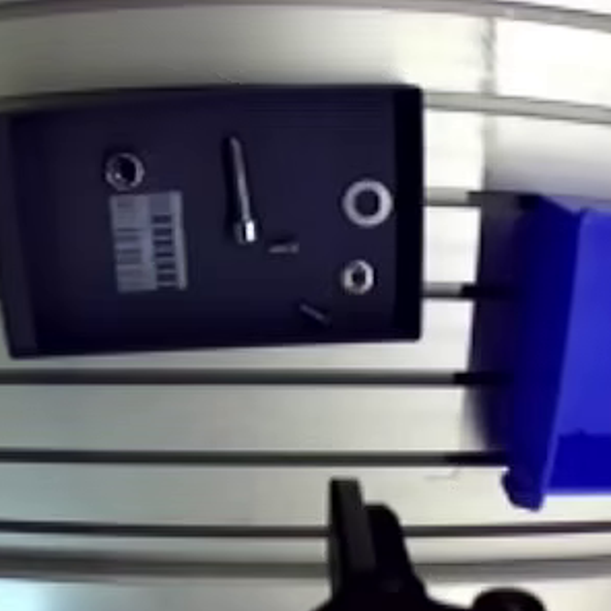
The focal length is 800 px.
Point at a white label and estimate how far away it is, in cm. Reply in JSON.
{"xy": [145, 215], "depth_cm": 38.4}
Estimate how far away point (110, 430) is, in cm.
44.1
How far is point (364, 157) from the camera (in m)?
0.372
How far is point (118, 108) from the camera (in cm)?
36.3
